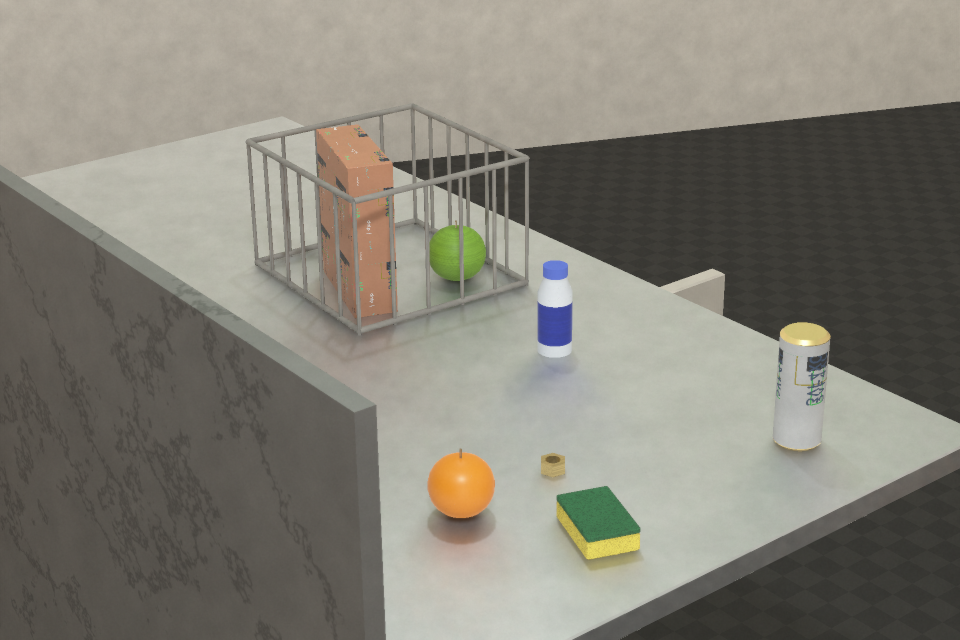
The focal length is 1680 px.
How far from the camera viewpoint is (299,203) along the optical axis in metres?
2.152

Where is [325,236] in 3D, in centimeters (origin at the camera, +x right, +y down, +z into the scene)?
(-20.7, -11.2, 224.5)

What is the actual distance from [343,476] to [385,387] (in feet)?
2.229

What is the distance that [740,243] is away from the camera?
454.5 cm

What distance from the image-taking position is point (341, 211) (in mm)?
2132

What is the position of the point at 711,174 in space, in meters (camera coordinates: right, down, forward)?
(0.695, -0.437, 5.038)

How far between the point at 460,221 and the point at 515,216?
103.00 inches

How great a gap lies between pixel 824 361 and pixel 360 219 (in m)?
0.627

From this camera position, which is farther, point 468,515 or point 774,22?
point 774,22

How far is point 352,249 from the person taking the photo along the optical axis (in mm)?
2111

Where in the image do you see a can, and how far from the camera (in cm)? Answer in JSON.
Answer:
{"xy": [801, 386], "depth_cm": 179.0}

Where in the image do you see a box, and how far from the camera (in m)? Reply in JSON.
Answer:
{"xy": [357, 178], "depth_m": 2.074}

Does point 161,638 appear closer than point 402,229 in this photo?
Yes

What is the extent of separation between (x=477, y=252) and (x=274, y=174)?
21.46 inches

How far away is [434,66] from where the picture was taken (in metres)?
5.077

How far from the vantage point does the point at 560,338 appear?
6.668 ft

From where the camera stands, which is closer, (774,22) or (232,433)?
(232,433)

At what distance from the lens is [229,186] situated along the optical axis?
2.596 m

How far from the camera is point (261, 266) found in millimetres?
2293
